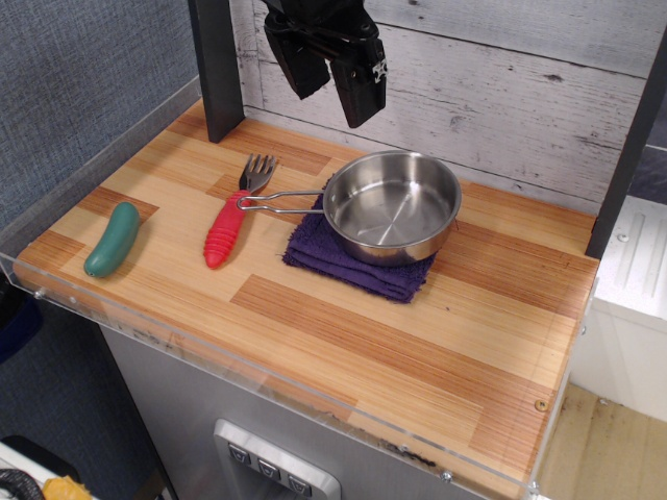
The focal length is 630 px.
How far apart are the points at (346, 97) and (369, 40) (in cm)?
4.2
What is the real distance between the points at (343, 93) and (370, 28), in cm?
4.3
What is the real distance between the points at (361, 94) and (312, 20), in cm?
5.1
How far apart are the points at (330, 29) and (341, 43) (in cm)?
2.3
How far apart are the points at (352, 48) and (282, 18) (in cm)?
6.6
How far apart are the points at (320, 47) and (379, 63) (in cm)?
4.6
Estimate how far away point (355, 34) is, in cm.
32.6
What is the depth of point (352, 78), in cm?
34.5
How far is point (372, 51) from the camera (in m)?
0.332
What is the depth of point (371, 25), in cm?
32.8
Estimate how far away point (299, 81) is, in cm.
40.7
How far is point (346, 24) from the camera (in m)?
0.334
